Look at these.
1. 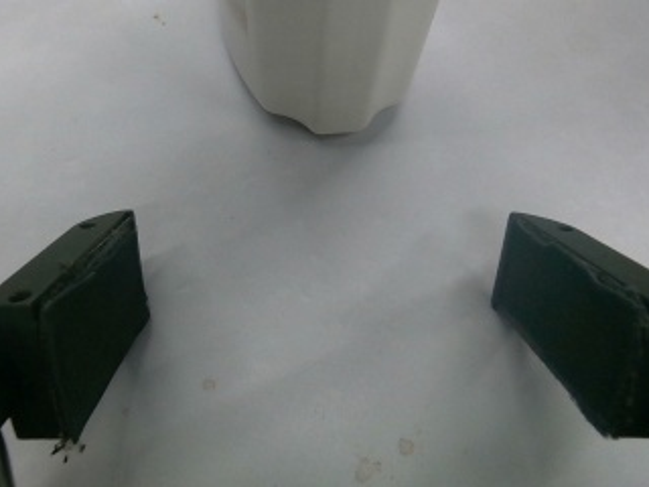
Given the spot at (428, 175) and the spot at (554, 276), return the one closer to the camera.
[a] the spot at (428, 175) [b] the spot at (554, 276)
[b]
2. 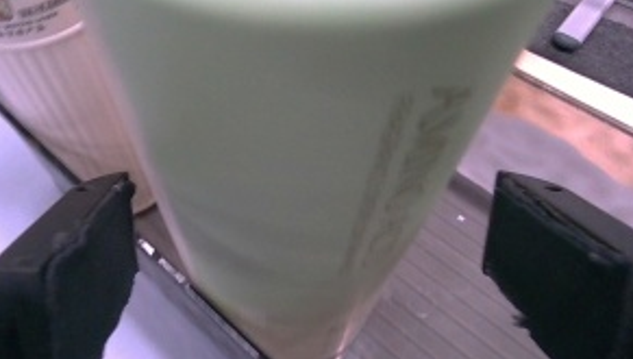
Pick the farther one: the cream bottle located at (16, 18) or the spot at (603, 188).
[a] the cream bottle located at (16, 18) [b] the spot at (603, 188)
[b]
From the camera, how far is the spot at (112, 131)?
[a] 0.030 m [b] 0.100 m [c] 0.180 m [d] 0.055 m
[c]
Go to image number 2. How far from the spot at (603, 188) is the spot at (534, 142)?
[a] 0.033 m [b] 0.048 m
[a]
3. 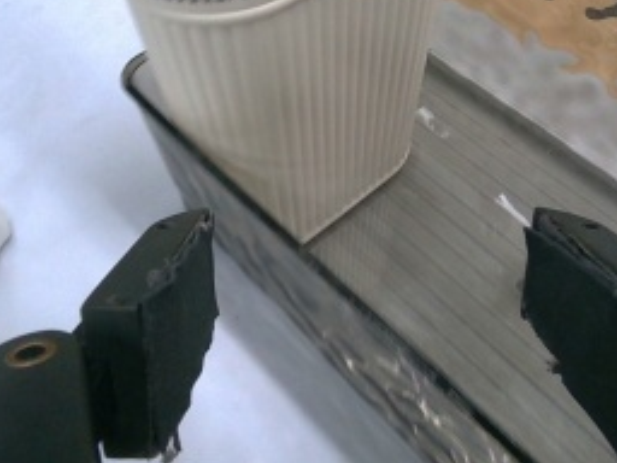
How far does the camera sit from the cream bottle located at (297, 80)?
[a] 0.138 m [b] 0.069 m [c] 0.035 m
[a]
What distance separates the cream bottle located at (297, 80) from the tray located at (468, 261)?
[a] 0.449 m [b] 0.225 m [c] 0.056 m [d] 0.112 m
[d]
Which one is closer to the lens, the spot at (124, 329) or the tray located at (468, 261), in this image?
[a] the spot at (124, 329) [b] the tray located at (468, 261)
[a]
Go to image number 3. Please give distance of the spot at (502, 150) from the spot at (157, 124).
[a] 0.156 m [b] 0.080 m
[a]
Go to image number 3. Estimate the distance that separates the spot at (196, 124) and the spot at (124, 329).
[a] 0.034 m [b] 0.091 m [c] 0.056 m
[b]
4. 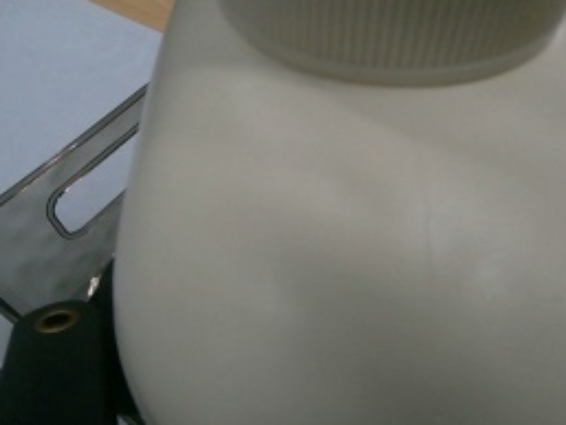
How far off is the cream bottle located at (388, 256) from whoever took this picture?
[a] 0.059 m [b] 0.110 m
[a]
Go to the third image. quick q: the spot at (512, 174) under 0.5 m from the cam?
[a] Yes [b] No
[a]
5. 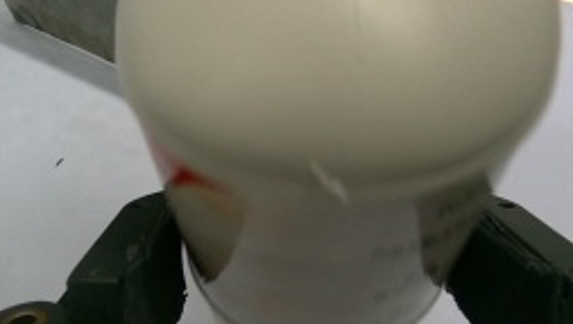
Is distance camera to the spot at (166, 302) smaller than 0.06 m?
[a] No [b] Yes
[a]
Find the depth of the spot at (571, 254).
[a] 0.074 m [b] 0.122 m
[a]
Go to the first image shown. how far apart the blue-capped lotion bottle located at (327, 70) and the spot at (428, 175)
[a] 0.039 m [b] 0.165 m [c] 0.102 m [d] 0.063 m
[a]
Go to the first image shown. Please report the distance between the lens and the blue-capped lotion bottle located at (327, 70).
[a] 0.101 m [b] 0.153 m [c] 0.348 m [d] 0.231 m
[a]
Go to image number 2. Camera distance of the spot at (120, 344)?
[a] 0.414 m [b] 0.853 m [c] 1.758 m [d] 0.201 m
[d]
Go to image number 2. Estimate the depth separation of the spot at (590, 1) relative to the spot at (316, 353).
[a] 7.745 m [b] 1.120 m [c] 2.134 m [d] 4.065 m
[b]
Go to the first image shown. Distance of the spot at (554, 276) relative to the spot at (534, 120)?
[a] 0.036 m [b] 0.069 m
[b]
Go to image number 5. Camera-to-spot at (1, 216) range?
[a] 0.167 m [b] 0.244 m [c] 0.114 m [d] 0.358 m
[b]
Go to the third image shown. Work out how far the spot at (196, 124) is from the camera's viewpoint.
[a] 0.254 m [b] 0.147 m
[b]
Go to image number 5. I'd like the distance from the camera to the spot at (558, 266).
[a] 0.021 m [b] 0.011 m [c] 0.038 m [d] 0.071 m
[d]
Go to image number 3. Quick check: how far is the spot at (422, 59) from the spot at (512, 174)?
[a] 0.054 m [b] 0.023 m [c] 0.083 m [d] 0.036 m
[c]
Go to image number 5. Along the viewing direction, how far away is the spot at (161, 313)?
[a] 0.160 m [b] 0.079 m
[b]
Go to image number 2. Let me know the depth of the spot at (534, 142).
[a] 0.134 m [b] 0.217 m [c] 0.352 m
[b]
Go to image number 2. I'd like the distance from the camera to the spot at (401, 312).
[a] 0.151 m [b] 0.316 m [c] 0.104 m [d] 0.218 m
[d]
